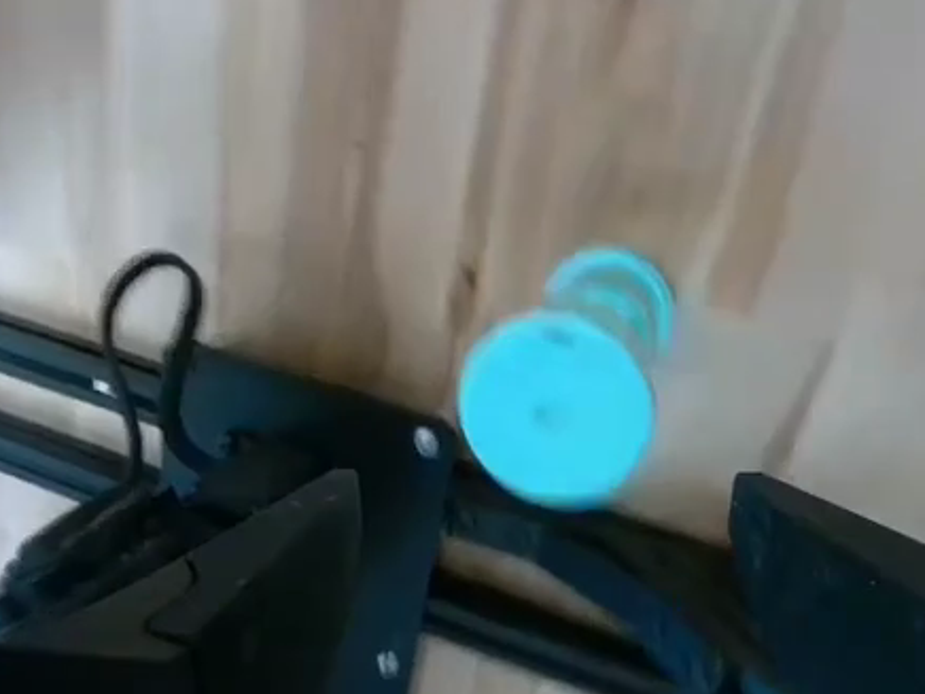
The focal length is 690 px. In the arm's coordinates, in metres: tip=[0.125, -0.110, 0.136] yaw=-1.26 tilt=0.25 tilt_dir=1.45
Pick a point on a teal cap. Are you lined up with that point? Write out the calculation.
Teal cap: at (561, 408)
Spot straight below the gripper: (569, 428)
Offset right in the picture ≈ -0.002 m
Offset up in the picture ≈ 0.005 m
Picture right, in the arm's axes = (cos(yaw), sin(yaw)) = (cos(-1.26), sin(-1.26)) = (0.306, -0.952)
Picture up, in the arm's axes = (-sin(yaw), cos(yaw)) = (0.952, 0.306)
Move = offset right * picture right + offset up * picture up = -0.002 * (0.306, -0.952) + 0.005 * (0.952, 0.306) = (0.004, 0.003) m
Target = tip + move = (0.125, -0.110) + (0.004, 0.003) = (0.129, -0.107) m
Distance to move = sqrt(0.004^2 + 0.003^2) = 0.005 m
Lined up (within 0.02 m)? 0.005 < 0.02, so yes
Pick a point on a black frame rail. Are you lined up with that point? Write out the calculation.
Black frame rail: at (51, 363)
Spot straight below the gripper: (569, 428)
Offset right in the picture ≈ -0.240 m
Offset up in the picture ≈ -0.018 m (measured parallel to the ground, though from here the point appears above the landing spot)
Picture right, in the arm's axes = (cos(yaw), sin(yaw)) = (cos(-1.26), sin(-1.26)) = (0.306, -0.952)
Picture up, in the arm's axes = (-sin(yaw), cos(yaw)) = (0.952, 0.306)
Move = offset right * picture right + offset up * picture up = -0.240 * (0.306, -0.952) + (-0.018) * (0.952, 0.306) = (-0.091, 0.223) m
Target = tip + move = (0.125, -0.110) + (-0.091, 0.223) = (0.034, 0.113) m
Distance to move = sqrt((-0.091)^2 + 0.223^2) = 0.241 m
Lined up (within 0.02 m)? 0.241 >= 0.02, so no
